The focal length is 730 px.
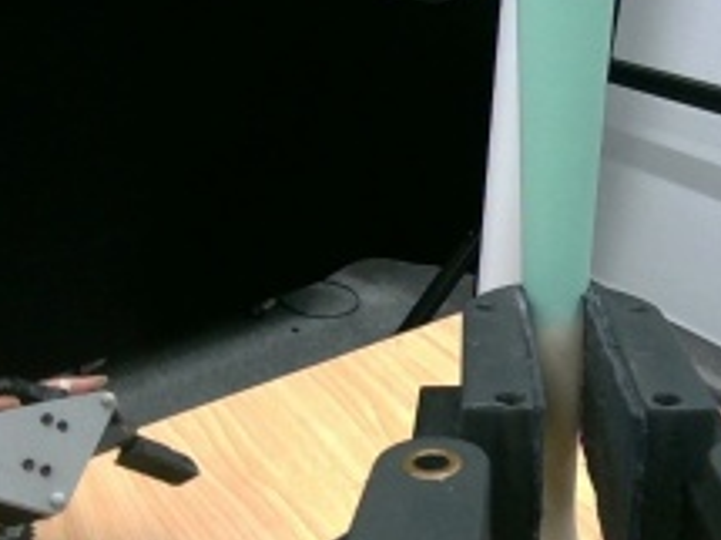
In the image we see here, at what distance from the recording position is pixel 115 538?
0.487m

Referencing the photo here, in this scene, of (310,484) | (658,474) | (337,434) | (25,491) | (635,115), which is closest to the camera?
(658,474)

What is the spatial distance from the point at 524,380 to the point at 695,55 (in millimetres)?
1646

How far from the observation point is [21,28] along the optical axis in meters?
1.336

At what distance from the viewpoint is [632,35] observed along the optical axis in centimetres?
162.1

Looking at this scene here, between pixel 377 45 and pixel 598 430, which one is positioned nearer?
pixel 598 430

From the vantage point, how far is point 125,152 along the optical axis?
4.961 ft

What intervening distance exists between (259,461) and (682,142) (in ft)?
4.585

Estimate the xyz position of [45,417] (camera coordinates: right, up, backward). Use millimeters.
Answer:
(-133, -64, -340)

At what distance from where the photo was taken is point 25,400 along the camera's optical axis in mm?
348

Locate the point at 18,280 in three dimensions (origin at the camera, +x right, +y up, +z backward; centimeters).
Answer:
(-63.3, -2.2, -151.0)

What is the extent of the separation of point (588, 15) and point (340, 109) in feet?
5.513

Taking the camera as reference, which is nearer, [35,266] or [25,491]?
[25,491]

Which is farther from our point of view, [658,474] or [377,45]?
[377,45]

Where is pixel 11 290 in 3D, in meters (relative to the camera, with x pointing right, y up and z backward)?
(-0.645, -0.041, -1.511)

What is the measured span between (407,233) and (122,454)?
1612 millimetres

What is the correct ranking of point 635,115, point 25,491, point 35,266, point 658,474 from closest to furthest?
point 658,474 < point 25,491 < point 35,266 < point 635,115

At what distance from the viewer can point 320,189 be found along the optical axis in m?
1.788

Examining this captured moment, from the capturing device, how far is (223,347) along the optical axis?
1805 mm

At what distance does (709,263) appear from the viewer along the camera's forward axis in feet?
5.258

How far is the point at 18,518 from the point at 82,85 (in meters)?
1.218

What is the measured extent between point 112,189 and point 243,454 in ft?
3.582

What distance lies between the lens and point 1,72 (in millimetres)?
1348
